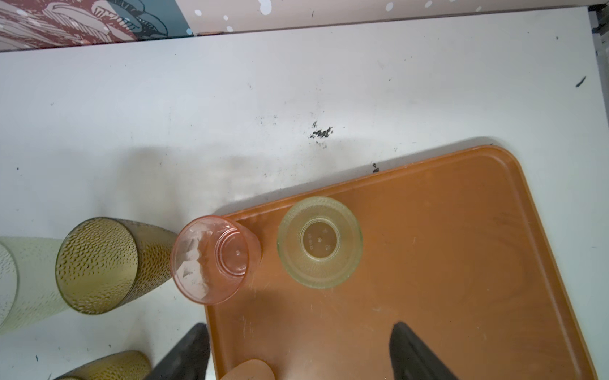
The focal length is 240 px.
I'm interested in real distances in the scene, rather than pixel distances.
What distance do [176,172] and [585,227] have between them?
0.482 metres

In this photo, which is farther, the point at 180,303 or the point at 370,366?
the point at 180,303

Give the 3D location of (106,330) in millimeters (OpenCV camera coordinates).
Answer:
(-243, 162, 290)

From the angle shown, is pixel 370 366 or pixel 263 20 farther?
pixel 263 20

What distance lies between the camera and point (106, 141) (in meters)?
0.328

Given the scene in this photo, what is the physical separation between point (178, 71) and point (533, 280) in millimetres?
492

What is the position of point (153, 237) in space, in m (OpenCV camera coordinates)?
(-0.147, 0.043, 0.233)

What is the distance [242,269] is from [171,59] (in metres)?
0.286

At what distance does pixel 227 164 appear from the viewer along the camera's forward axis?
312 millimetres

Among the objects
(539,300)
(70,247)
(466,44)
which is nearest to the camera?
(70,247)

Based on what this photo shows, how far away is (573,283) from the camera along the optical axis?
0.866 ft

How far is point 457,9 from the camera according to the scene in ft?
1.083

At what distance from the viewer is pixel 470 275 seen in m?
0.269

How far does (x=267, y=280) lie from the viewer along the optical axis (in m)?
0.284

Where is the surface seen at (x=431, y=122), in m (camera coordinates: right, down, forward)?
(0.155, -0.077, 0.302)

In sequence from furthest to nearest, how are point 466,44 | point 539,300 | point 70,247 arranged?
point 466,44 > point 539,300 > point 70,247

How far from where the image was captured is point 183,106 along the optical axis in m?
0.328

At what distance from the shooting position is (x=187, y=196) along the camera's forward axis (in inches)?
12.15

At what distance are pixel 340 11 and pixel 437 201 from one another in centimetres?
26.3

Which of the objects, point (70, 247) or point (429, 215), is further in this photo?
point (429, 215)

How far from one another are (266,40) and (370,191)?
9.26 inches

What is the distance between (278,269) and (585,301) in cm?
33.2

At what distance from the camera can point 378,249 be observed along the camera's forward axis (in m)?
0.280
